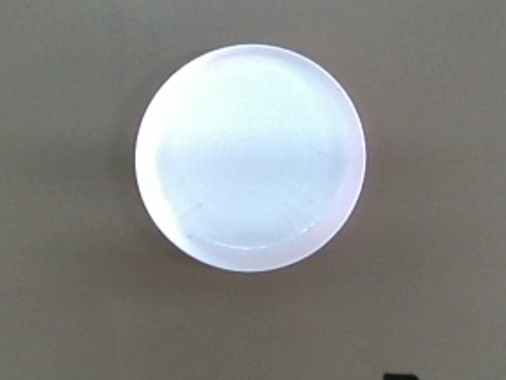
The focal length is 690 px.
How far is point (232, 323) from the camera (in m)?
0.591
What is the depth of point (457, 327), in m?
0.600
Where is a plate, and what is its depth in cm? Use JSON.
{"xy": [252, 136], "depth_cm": 56.7}
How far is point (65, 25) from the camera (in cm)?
54.6
